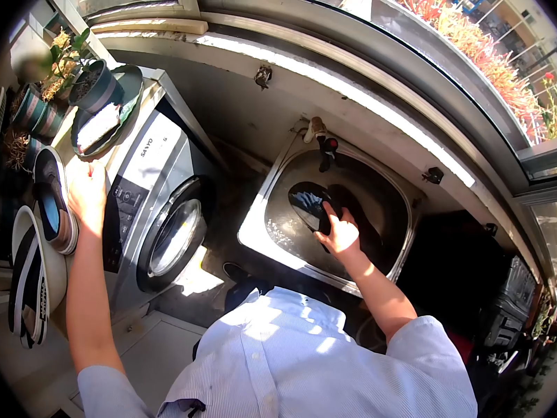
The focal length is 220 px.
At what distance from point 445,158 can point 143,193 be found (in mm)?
617

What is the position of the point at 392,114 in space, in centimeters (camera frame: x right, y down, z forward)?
(17.6, -14.9, 27.6)

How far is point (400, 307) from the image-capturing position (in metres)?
0.342

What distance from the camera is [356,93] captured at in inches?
10.87

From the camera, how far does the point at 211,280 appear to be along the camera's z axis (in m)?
1.239

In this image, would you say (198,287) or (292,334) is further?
(198,287)

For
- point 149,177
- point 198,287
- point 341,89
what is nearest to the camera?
point 341,89

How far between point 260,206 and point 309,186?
140 millimetres

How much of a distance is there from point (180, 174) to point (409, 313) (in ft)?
2.142

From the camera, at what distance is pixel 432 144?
27.5 cm

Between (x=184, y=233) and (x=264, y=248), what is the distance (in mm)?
466

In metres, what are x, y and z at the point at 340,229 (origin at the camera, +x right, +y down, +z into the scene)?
(0.149, 0.050, 0.498)

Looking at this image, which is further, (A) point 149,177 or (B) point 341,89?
(A) point 149,177

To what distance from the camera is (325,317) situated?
0.414m

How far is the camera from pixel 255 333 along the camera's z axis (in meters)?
0.281

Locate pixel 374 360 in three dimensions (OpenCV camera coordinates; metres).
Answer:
(0.121, 0.193, 0.202)

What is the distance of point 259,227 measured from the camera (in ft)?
1.860

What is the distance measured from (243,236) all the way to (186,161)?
26.7cm

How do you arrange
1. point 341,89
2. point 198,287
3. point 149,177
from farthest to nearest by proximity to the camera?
point 198,287 → point 149,177 → point 341,89

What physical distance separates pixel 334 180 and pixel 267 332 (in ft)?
1.801

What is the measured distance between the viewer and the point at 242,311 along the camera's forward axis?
345mm

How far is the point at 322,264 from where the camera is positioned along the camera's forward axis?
641 millimetres
